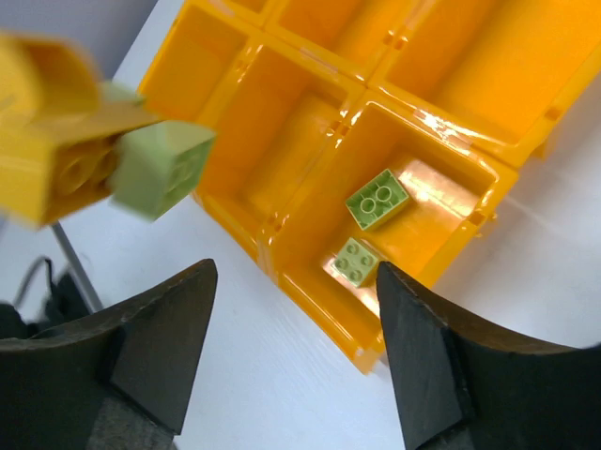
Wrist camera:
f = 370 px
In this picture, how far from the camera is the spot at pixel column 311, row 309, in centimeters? Approximately 30 centimeters.
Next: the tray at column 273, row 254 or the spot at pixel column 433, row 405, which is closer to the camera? I'd say the spot at pixel column 433, row 405.
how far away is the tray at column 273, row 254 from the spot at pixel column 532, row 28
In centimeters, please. roughly 27 centimeters
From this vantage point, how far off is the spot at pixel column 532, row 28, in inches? The depth is 11 inches.
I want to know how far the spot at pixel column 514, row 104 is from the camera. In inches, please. 11 inches or so.
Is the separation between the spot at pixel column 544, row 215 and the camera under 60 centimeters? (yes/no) yes
